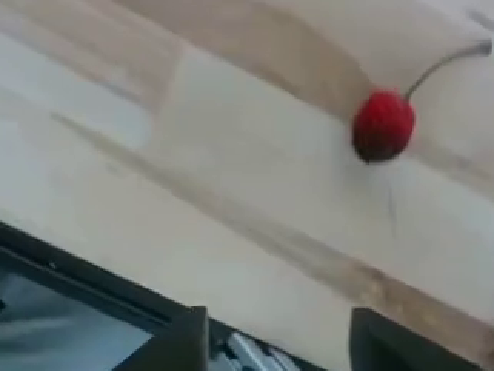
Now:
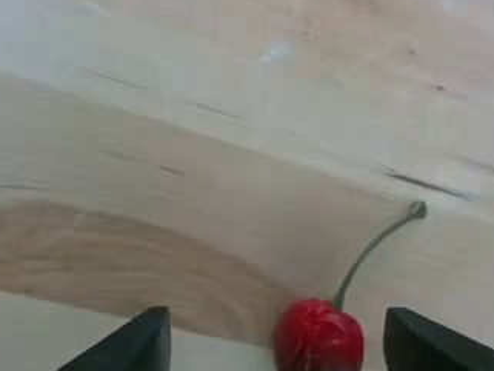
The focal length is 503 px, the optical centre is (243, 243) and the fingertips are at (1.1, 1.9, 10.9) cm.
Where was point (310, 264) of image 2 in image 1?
[394, 66]
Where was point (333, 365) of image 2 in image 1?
[388, 136]
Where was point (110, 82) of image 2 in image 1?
out of view
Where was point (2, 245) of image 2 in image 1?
[197, 11]
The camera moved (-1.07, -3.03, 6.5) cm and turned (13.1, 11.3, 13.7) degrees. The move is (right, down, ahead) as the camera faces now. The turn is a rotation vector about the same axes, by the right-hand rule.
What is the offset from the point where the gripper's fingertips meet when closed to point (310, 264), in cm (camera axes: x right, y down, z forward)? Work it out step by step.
Same point in image 1: (394, 66)
Lens distortion: small
Without the rotation = (394, 66) rotated by (-13.1, -11.3, -13.7) degrees = (257, 174)
Parallax in y = 174 - 264 = -90 px
Pixels from centre = 174 - 243 = -69 px
Depth = (focal length × move down - pixels from centre × move ahead) / parallax = (503 × (-3.03) - (-69) × 6.5) / (-90) = (-1524.09 - (-448.5)) / (-90) = -1075.59 / (-90) = 12.0 cm
Right of the camera = (x - centre x) × depth / focal length = (310 - 243) × 12.0 / 503 = 1.6 cm
Down from the camera = (y - centre y) × depth / focal length = (264 - 243) × 12.0 / 503 = 0.5 cm
From the fingertips = (right, down, depth) - fingertips = (1.6, 0.5, 12.0) - (1.1, 1.9, 10.9) = (0.5, -1.4, 1.1) cm
Between the fingers? maybe
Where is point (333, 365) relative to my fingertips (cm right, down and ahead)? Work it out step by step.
Same point in image 1: (388, 136)
Lens distortion: small
Without the rotation = (388, 136) rotated by (-13.1, -11.3, -13.7) degrees = (269, 236)
Parallax in y = 236 - 365 = -129 px
Pixels from centre = 236 - 243 = -7 px
Depth = (focal length × move down - pixels from centre × move ahead) / parallax = (503 × (-3.03) - (-7) × 6.5) / (-129) = (-1524.09 - (-45.5)) / (-129) = -1478.59 / (-129) = 11.5 cm
Right of the camera = (x - centre x) × depth / focal length = (333 - 243) × 11.5 / 503 = 2.1 cm
Down from the camera = (y - centre y) × depth / focal length = (365 - 243) × 11.5 / 503 = 2.8 cm
From the fingertips = (right, down, depth) - fingertips = (2.1, 2.8, 11.5) - (1.1, 1.9, 10.9) = (1.0, 0.9, 0.6) cm
Between the fingers? maybe
